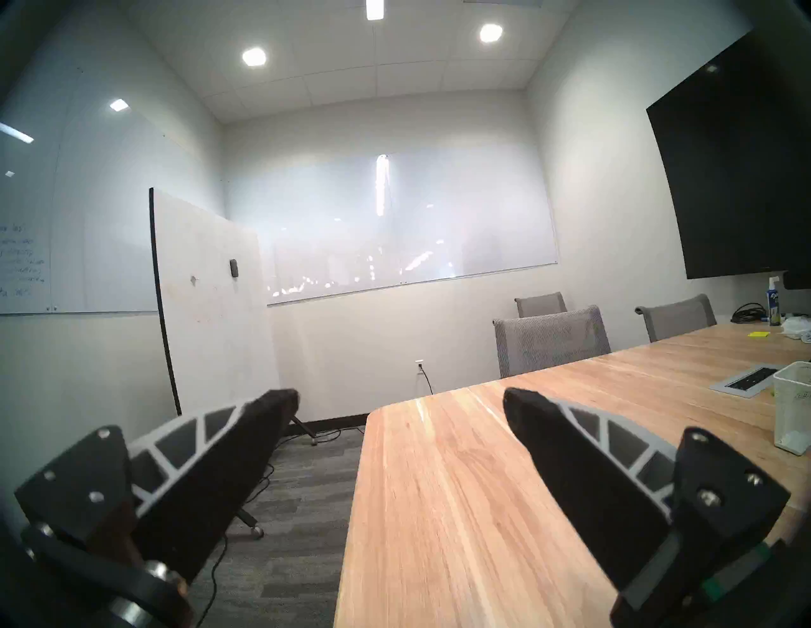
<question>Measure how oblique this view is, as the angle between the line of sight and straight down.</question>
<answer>Around 89°</answer>
